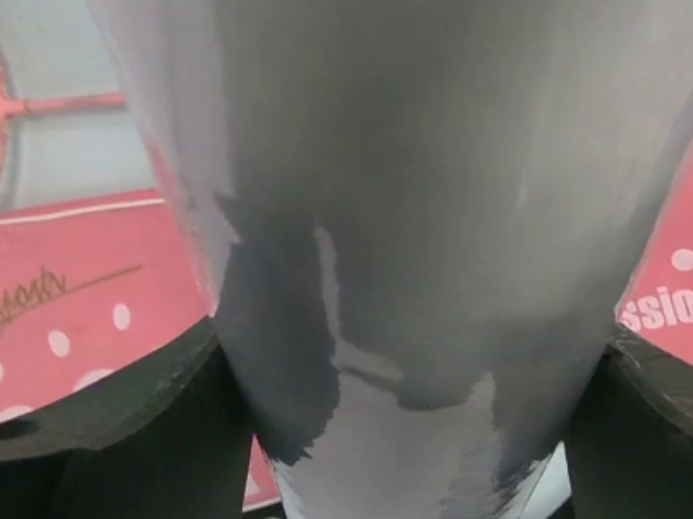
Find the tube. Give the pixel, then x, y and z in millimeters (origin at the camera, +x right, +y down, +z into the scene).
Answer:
[434, 145], at (9, -11, 66)

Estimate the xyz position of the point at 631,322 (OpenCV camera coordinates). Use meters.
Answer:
(0.130, 0.029, 0.294)

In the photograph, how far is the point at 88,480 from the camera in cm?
6.9

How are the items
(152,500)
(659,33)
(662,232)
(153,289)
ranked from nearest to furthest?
(659,33) < (152,500) < (662,232) < (153,289)

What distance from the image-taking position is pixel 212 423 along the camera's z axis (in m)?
0.10

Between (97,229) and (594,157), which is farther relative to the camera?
(97,229)

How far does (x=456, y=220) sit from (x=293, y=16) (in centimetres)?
2.7

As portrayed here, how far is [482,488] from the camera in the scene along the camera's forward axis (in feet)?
0.39

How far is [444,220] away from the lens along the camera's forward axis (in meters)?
0.07

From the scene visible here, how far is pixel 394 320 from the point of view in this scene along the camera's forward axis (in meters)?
0.08

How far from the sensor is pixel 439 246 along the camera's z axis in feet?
0.24

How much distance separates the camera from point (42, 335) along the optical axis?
464 mm

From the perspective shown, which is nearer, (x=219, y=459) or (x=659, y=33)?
(x=659, y=33)

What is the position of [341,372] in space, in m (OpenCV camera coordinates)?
(0.000, 0.015, 0.092)

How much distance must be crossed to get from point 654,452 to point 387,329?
0.120 feet

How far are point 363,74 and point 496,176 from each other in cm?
1.7

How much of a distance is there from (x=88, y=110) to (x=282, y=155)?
1.280ft

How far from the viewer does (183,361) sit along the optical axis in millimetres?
103
